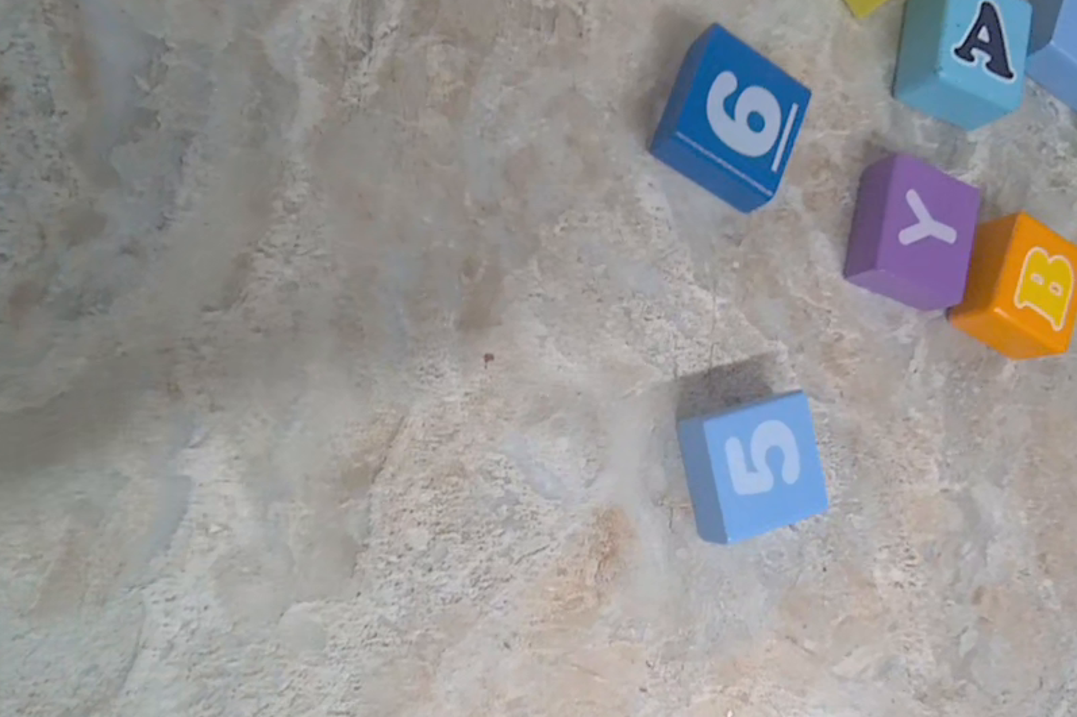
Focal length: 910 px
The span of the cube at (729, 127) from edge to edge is 0.03 m.
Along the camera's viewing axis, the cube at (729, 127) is 0.21 m out.
